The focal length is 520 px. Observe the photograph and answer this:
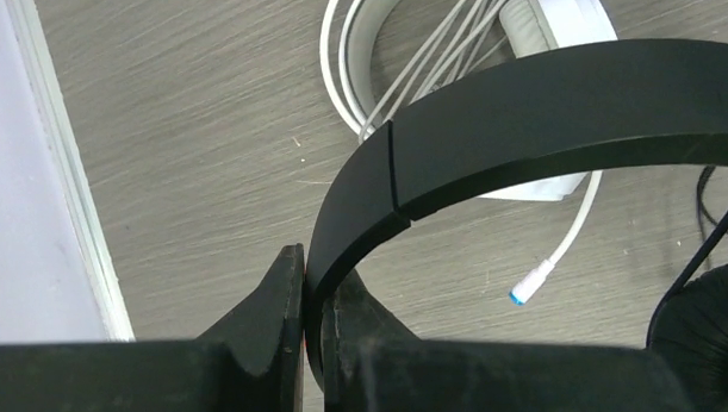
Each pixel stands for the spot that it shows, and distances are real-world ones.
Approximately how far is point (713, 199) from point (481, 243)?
16.1 cm

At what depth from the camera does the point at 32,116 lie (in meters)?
0.57

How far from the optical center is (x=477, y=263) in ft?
1.41

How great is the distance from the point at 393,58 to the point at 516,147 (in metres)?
0.37

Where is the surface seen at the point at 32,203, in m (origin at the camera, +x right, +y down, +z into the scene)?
(-0.375, -0.003, 0.551)

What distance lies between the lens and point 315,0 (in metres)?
0.44

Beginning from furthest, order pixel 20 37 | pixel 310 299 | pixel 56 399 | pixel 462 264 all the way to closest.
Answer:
pixel 20 37, pixel 462 264, pixel 310 299, pixel 56 399

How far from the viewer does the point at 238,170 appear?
47.7 centimetres

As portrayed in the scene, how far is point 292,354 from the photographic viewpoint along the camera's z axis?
0.08 metres

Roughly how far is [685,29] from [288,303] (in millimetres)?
390

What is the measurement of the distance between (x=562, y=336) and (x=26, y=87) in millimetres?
631

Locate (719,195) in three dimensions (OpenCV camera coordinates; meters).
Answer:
(0.248, -0.007, 0.380)

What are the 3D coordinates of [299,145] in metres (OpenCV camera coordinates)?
(-0.058, -0.054, 0.458)

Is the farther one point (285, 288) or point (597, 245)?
point (597, 245)

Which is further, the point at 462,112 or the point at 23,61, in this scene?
the point at 23,61

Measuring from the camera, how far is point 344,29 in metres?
0.39

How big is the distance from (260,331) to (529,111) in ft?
0.18

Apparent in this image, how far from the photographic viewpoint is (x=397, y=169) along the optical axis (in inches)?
3.55

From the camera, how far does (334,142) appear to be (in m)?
0.45

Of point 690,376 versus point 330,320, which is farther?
point 690,376

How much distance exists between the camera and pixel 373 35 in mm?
416

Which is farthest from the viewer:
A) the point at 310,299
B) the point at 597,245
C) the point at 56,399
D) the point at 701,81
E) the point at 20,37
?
the point at 20,37

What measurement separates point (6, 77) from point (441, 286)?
1.761ft
